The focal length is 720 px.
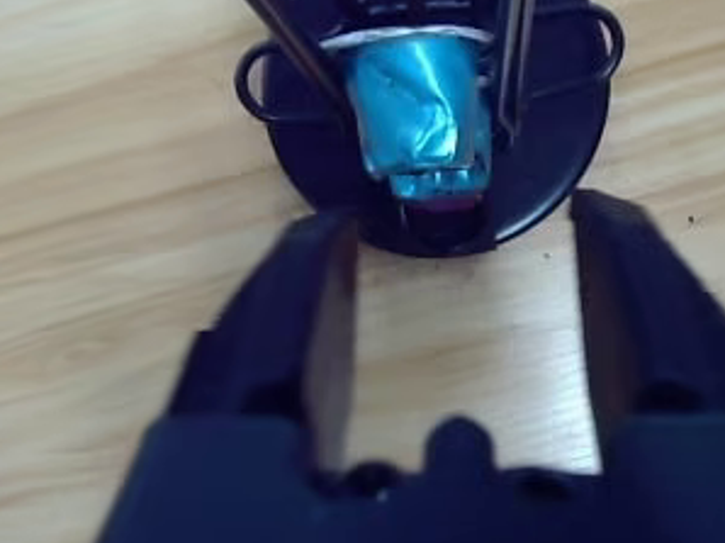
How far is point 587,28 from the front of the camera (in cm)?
22.0

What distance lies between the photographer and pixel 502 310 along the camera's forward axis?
0.23 m

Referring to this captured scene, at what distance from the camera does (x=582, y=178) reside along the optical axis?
0.23 meters

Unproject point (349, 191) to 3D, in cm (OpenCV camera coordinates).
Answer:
(-0.4, -2.6, 23.1)

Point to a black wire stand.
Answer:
[429, 96]

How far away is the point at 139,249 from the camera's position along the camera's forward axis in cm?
24.9

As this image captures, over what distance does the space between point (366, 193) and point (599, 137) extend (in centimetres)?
7.6

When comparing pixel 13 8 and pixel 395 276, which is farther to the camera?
pixel 13 8

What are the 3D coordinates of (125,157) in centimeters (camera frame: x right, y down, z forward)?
(-7.8, -3.8, 25.1)

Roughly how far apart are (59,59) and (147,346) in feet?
0.33

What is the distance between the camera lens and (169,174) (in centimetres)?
24.8

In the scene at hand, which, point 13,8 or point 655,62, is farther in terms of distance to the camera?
point 13,8

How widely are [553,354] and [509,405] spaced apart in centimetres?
2.1

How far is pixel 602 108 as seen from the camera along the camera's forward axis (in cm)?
22.0

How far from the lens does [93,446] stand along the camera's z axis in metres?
0.25

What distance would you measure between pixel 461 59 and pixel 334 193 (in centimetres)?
10.6

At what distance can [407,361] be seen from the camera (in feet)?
0.77
